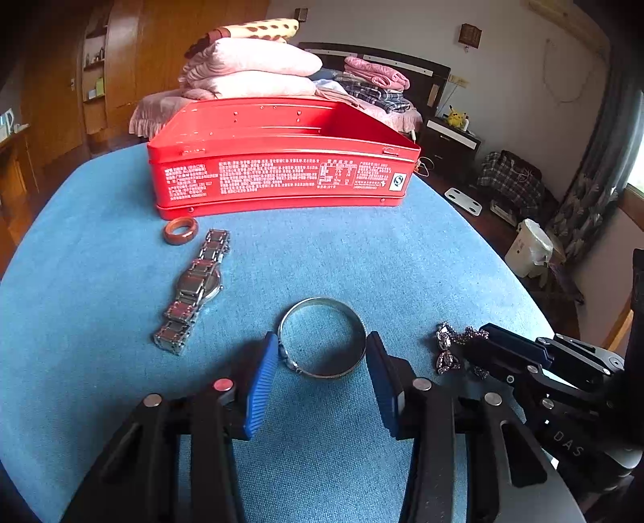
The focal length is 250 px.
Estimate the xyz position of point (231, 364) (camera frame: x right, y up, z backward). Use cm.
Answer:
(-4.6, -4.6, -11.4)

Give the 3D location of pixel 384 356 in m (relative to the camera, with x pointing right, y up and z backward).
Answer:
(0.027, -0.035, -0.099)

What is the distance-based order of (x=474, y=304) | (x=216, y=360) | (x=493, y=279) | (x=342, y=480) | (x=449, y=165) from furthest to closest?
(x=449, y=165), (x=493, y=279), (x=474, y=304), (x=216, y=360), (x=342, y=480)

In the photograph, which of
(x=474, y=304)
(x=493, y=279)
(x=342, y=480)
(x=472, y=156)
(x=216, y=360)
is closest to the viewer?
(x=342, y=480)

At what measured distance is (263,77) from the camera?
85.9cm

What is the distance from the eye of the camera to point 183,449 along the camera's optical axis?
0.258 ft

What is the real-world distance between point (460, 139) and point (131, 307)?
2.21 metres

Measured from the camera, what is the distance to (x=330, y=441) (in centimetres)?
9.6

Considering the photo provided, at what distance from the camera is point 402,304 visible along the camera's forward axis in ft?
0.52

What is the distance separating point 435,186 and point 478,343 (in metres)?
1.85

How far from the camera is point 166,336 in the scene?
0.11 m

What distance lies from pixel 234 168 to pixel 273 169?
31 mm

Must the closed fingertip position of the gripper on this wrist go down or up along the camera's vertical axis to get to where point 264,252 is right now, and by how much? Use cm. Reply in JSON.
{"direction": "up", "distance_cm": 5.0}

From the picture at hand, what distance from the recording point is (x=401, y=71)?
173.8 cm

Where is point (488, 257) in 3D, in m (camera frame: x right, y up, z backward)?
(0.180, 0.018, -0.223)

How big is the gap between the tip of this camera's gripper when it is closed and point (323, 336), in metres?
0.004

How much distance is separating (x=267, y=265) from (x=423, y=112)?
2.52 m

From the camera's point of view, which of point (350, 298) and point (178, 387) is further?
point (350, 298)

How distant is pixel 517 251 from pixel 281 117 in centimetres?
136.3

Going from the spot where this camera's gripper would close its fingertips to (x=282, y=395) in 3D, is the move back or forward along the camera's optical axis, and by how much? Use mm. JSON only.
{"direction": "back", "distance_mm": 22}

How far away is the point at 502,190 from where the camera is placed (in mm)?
1583

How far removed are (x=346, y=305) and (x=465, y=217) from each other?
1.61 meters

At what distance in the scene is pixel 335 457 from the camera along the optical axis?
3.57 inches

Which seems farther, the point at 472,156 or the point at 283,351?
the point at 472,156

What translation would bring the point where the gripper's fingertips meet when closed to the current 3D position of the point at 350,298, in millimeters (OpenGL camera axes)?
(18, 19, -25)

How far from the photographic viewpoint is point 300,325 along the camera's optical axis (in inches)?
5.39
